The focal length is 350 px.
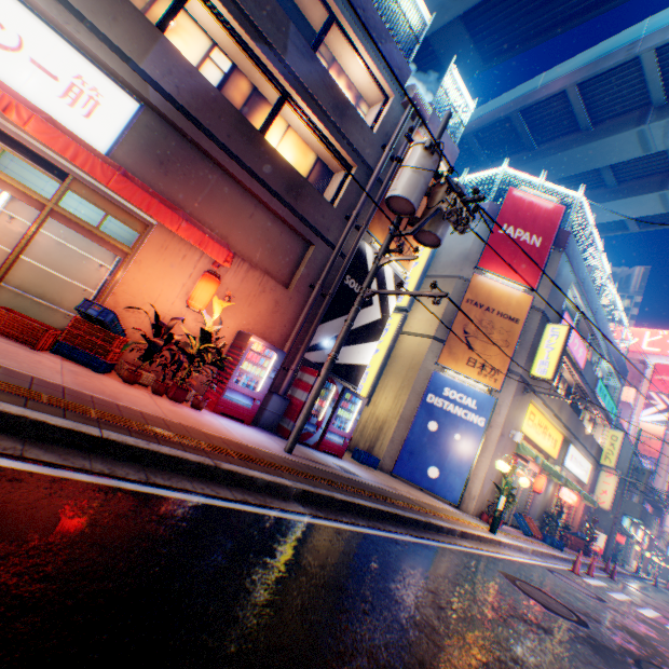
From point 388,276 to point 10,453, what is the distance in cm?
1080

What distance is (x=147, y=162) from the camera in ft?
25.1

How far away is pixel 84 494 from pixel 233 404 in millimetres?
5607

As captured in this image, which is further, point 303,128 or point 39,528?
point 303,128

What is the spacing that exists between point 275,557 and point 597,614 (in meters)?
8.54

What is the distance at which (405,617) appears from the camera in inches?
132

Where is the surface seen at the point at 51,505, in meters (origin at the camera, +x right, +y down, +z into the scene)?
(-2.03, 1.23, 2.50)

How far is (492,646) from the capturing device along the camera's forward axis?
362cm

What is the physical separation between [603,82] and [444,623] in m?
28.1

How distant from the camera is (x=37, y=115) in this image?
5.57m

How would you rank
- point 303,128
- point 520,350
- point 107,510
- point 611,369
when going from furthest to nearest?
point 611,369
point 520,350
point 303,128
point 107,510

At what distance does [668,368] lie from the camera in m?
48.4

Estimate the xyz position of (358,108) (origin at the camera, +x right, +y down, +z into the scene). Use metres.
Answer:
(0.85, -7.85, 11.93)

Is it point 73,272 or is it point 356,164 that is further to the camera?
point 356,164

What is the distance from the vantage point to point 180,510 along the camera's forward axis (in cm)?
331

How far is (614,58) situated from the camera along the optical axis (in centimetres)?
1889

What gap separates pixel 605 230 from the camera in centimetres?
2961

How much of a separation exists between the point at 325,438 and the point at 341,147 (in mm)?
8820

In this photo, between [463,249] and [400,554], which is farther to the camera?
[463,249]

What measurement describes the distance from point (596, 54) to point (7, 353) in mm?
30098

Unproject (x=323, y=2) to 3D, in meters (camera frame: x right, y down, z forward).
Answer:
(-0.31, -9.38, 9.70)

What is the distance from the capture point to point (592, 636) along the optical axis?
226 inches

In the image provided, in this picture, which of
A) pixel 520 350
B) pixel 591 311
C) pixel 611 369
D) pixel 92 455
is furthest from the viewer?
pixel 611 369
